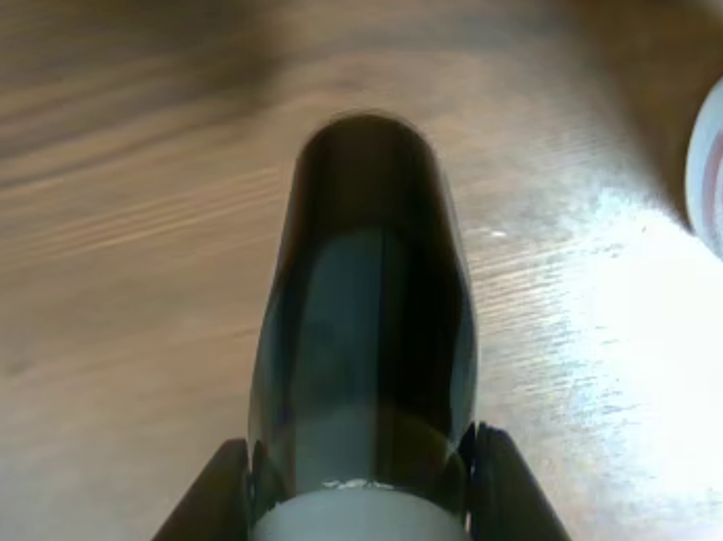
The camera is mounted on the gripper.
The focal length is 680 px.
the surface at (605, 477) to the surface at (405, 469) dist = 9 inches.
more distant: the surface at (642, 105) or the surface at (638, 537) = The surface at (638, 537).
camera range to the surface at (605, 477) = 11 inches.
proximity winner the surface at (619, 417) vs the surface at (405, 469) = The surface at (405, 469).
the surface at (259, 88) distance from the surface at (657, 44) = 5 inches.
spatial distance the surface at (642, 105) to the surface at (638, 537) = 7 inches.
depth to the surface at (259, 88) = 8 inches.
